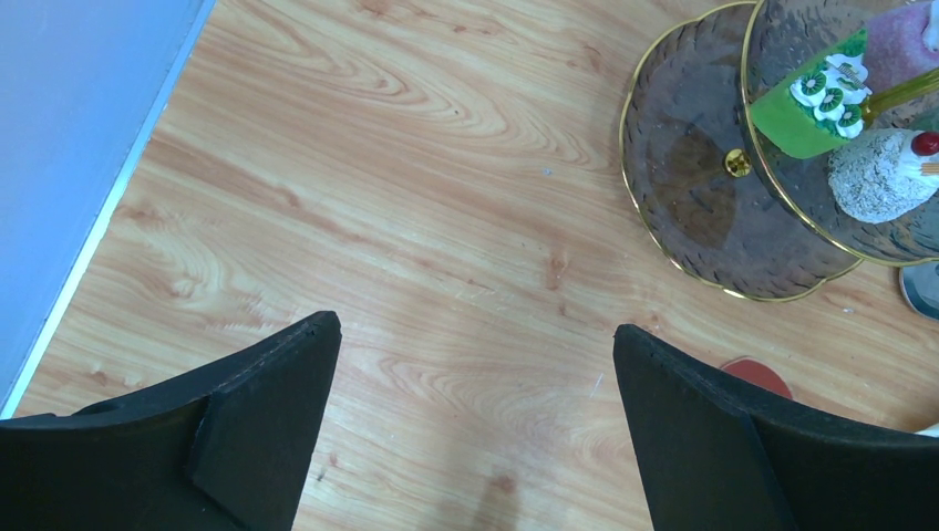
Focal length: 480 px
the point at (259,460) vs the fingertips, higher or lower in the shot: Lower.
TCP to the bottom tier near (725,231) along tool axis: 20.3 cm.
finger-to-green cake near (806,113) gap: 23.0 cm.
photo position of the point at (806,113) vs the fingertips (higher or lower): Higher.
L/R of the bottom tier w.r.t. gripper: Right.
